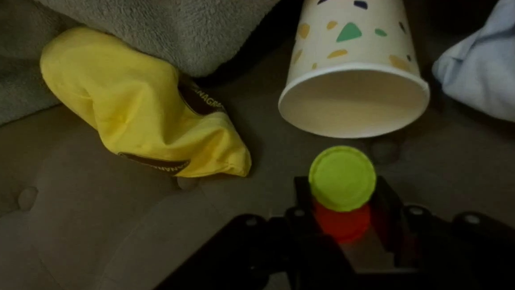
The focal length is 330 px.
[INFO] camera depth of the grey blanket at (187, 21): 208 millimetres
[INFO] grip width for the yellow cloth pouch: 71 millimetres
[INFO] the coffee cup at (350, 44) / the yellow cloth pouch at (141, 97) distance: 137 millimetres
